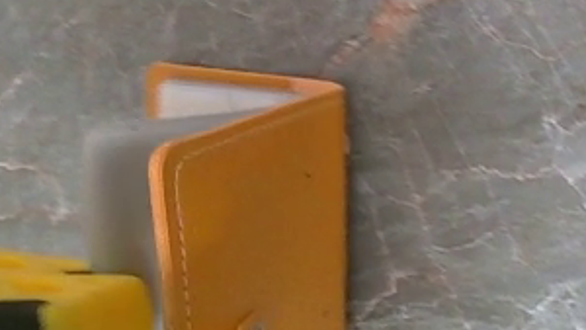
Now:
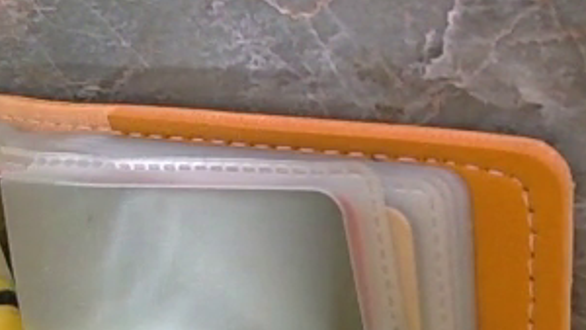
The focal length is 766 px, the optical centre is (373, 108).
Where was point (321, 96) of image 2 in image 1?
[549, 98]
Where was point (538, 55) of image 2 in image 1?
out of view
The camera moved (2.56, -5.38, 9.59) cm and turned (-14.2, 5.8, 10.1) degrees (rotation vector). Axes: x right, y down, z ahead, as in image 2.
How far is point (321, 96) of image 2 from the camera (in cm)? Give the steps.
In image 1: (549, 98)
Lens distortion: small
Corrected for the turn = (549, 98) rotated by (14.2, -5.8, -10.1) degrees = (453, -119)
Shift in y = -119 - 96 = -215 px
Pixels from centre = -119 - 108 = -227 px
Depth = (focal length * move down - pixels from centre * move ahead) / shift = (766 * (-5.38) - (-227) * 9.59) / (-215) = (-4121.08 - (-2176.93)) / (-215) = -1944.15 / (-215) = 9.0 cm
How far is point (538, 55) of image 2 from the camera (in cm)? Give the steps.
In image 1: out of view, so can't triangulate
Depth by eye ≈ 7.8 cm
